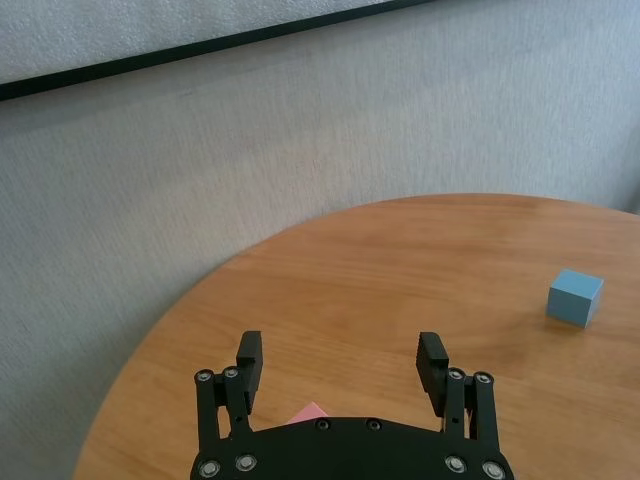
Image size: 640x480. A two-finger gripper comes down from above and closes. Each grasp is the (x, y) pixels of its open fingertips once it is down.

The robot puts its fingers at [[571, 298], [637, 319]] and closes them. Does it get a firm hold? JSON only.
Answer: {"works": false, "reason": "finger_hits_object"}

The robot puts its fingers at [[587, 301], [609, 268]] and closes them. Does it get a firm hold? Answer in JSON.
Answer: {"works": false, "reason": "finger_hits_object"}

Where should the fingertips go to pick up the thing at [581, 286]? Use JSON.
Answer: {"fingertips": [[541, 299], [601, 320]]}

